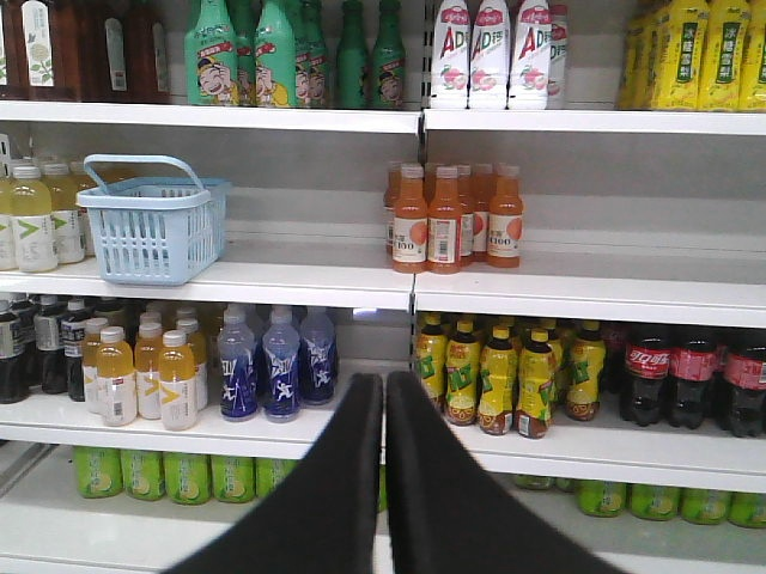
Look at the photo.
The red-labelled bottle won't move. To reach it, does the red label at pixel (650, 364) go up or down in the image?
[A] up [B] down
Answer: A
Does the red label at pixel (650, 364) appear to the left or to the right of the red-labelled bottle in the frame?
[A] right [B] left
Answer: A
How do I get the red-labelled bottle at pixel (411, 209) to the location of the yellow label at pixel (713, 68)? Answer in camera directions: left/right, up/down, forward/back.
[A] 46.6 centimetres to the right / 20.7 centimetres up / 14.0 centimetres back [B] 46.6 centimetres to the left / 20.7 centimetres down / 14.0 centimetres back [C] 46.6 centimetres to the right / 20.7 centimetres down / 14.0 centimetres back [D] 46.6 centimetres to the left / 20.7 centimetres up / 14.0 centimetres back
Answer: A
